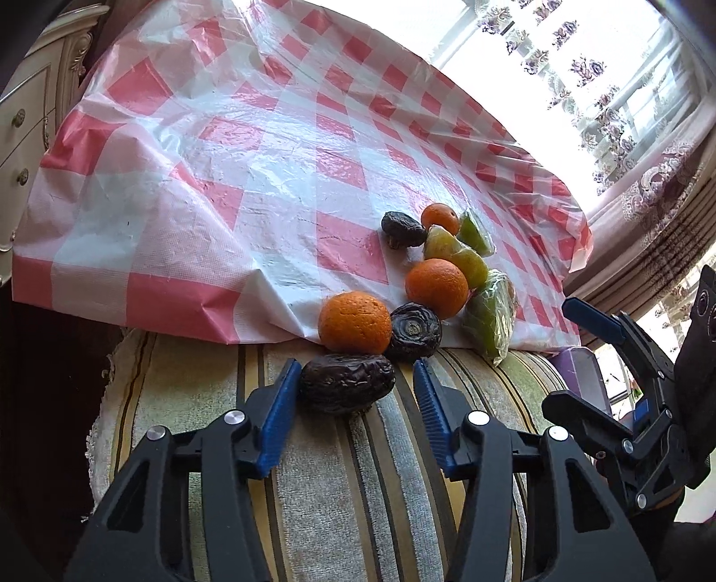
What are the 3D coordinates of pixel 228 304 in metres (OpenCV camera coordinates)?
(-0.057, 0.003, 0.110)

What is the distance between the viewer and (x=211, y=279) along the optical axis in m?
0.103

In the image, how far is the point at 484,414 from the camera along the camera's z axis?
0.249 ft

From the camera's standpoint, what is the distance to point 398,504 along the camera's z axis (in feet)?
0.297

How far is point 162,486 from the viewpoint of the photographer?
0.142 ft

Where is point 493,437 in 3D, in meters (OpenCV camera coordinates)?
(0.039, 0.041, 0.066)

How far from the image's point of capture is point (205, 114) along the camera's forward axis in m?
0.194

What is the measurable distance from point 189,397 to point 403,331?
0.399 feet

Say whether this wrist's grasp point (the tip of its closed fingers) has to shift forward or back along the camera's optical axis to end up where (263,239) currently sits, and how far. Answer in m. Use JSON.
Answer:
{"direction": "forward", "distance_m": 0.030}

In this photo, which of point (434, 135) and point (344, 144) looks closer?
point (344, 144)

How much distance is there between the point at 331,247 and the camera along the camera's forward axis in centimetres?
18.8

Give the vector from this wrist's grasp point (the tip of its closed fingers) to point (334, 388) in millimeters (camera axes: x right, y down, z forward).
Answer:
(-10, 1, -27)

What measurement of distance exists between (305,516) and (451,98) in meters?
0.790

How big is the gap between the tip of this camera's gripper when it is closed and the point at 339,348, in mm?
14

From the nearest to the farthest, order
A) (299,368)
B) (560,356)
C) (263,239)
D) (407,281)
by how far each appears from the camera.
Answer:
(299,368), (263,239), (407,281), (560,356)

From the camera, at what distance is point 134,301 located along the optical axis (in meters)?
0.086

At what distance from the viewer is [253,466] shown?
6.1 centimetres

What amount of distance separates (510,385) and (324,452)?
0.507ft

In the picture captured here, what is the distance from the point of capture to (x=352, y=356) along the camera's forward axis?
0.401 ft

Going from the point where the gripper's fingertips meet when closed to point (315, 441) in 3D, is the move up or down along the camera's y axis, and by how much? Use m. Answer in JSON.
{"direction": "down", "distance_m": 0.026}

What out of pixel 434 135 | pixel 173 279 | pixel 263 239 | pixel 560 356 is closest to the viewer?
pixel 173 279

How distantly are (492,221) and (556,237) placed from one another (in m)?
0.254

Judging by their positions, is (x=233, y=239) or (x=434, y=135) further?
(x=434, y=135)

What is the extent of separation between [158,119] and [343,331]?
236 millimetres

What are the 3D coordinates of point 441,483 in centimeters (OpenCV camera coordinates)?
(3.8, 8.6, 10.2)

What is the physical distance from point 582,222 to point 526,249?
0.652 feet
